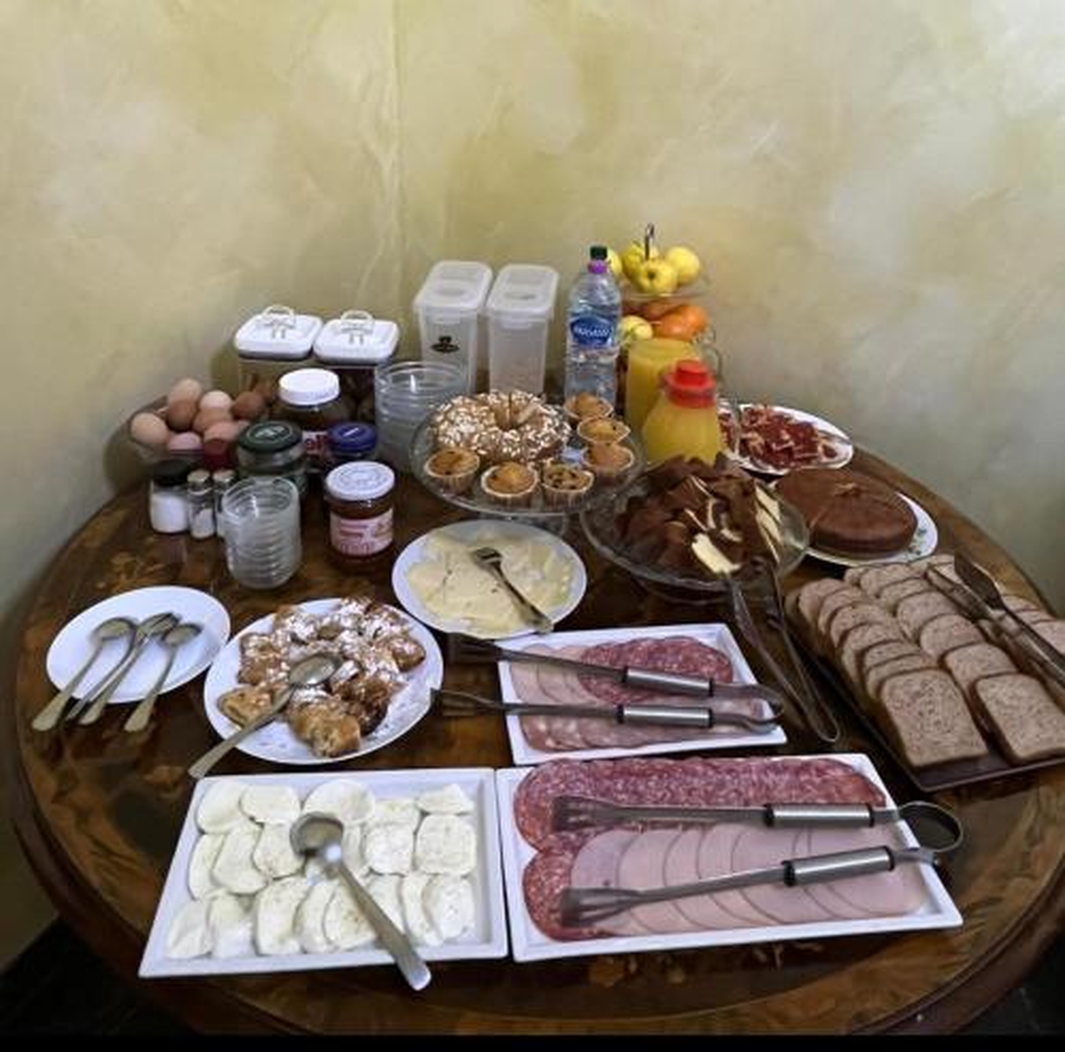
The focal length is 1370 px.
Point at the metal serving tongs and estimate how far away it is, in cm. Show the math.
Pixel: (787, 869)
Edge pixels: (561, 912), (957, 827)
Apparent size = sqrt((957 - 561)^2 + (912 - 827)^2) = 405 px
Physical size ≈ 32.0 cm
Distance = focal length * physical size / apparent size = 1370 * 32.0 / 405 = 108.2 cm
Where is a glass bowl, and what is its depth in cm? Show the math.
Pixel: (665, 576)
Edge pixels: (588, 541), (804, 554)
Apparent size = sqrt((804 - 588)^2 + (554 - 541)^2) = 216 px
Physical size ≈ 22.6 cm
Distance = focal length * physical size / apparent size = 1370 * 22.6 / 216 = 143.3 cm
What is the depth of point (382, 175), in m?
1.936
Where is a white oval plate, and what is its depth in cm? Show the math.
Pixel: (280, 729)
Edge pixels: (205, 710), (441, 682)
Apparent size = sqrt((441 - 205)^2 + (710 - 682)^2) = 238 px
Physical size ≈ 21.6 cm
Distance = focal length * physical size / apparent size = 1370 * 21.6 / 238 = 124.3 cm
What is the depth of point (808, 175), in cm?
175.9
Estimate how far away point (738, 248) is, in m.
1.853
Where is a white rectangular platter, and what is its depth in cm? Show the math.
Pixel: (701, 938)
Edge pixels: (510, 895), (953, 903)
Apparent size = sqrt((953 - 510)^2 + (903 - 895)^2) = 443 px
Physical size ≈ 34.8 cm
Distance = focal length * physical size / apparent size = 1370 * 34.8 / 443 = 107.6 cm
